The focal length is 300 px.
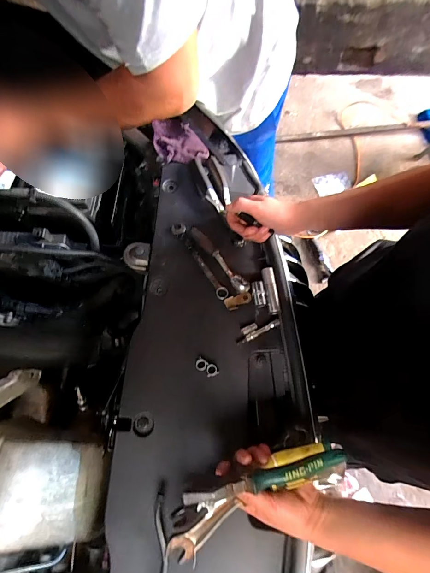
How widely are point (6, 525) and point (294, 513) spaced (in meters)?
0.425

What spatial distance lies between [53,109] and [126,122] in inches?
4.39

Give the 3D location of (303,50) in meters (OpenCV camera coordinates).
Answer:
(0.676, -1.802, 2.301)

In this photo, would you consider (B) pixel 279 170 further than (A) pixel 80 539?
Yes

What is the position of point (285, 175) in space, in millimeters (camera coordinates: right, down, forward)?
(376, -586, 1604)

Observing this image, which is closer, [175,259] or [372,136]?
[175,259]

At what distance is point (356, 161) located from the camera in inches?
63.99

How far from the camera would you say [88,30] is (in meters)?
0.490

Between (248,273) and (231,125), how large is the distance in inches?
15.06

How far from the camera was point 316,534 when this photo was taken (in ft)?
1.210

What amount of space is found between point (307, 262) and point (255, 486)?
120.8cm

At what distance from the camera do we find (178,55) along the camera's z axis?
1.318 feet

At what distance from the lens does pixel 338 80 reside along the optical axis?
69.78 inches

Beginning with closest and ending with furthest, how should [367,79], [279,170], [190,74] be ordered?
[190,74], [279,170], [367,79]

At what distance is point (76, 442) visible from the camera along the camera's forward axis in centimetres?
53.0

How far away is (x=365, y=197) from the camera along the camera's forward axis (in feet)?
1.442

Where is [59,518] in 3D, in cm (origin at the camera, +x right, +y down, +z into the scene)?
(-24.5, 36.4, 48.0)

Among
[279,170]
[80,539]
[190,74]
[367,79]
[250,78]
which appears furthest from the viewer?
[367,79]

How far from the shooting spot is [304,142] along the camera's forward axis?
65.71 inches

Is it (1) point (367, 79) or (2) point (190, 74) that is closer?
(2) point (190, 74)

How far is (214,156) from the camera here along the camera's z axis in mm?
612

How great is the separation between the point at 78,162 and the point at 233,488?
1.853 feet

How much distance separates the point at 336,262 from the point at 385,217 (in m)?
1.075
